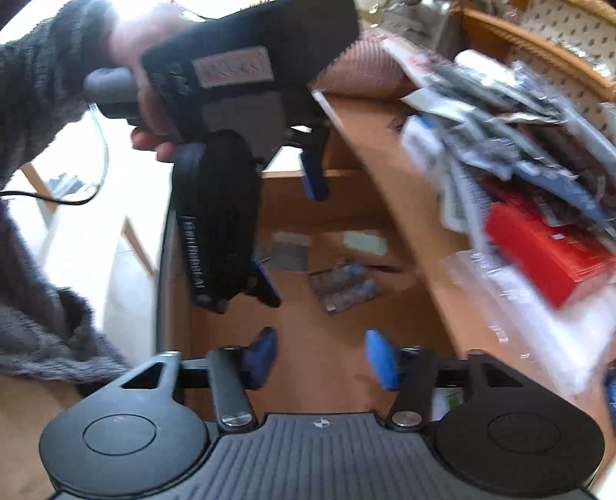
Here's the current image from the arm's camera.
Which is at less depth: the spot at [496, 112] or the spot at [336, 290]?
A: the spot at [496, 112] B: the spot at [336, 290]
A
How far from the spot at [455, 263] is the spot at [336, 290]?
A: 12.3 cm B: 25.4 cm
B
Distance of the spot at [459, 288] from the lens?
A: 8.4 cm B: 23.2 cm C: 14.0 cm
C
